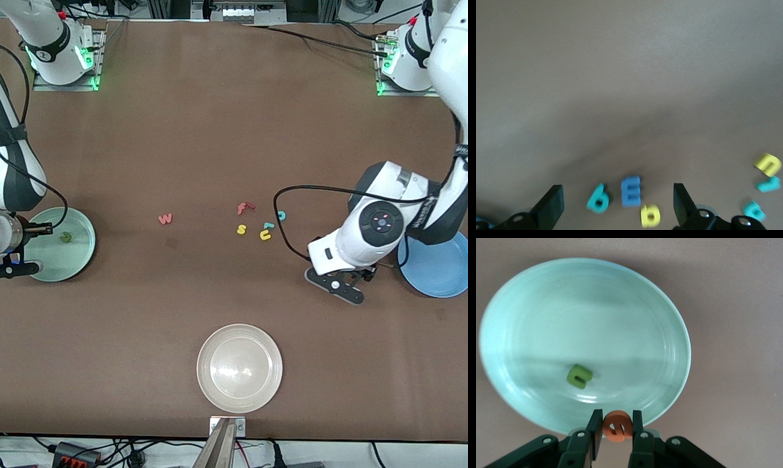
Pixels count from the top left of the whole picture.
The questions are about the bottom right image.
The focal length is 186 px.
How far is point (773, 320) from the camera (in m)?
0.193
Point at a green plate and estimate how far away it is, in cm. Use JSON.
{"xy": [533, 310], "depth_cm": 17.2}
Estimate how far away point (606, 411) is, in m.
0.231
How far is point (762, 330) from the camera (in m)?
0.198
